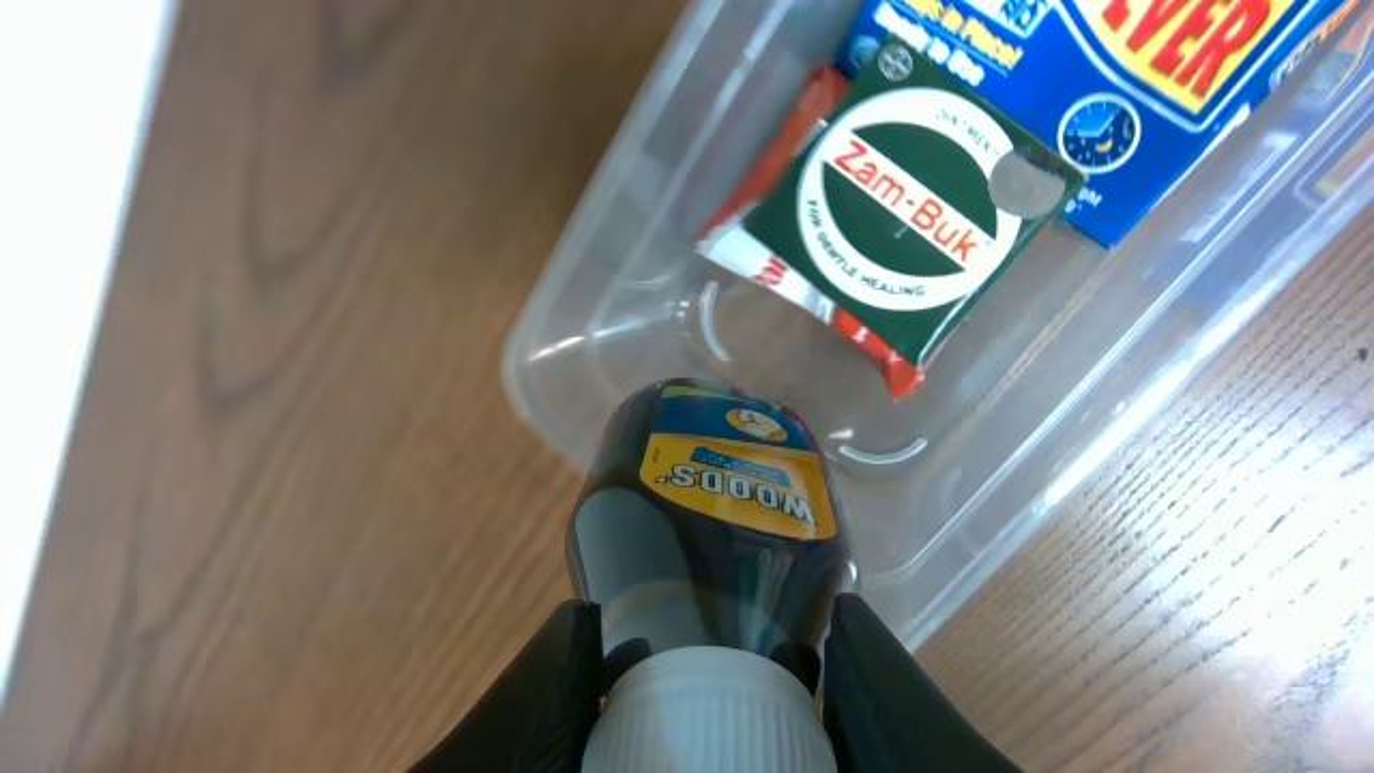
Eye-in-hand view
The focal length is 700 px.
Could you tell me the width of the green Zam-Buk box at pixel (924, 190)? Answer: Maybe 5.9 cm.
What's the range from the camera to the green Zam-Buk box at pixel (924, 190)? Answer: 17.8 cm, roughly.
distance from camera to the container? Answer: About 23.2 cm.
